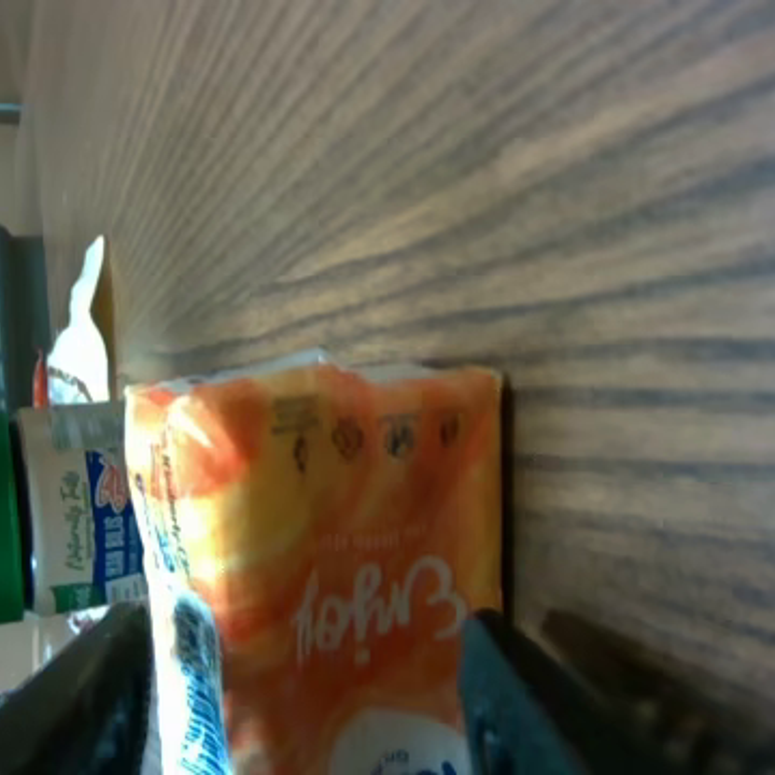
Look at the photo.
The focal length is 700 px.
Operator: Between the green-lidded jar @ (x=29, y=504) and the packet @ (x=315, y=470), which sits closer to the tool tip?
Robot: packet
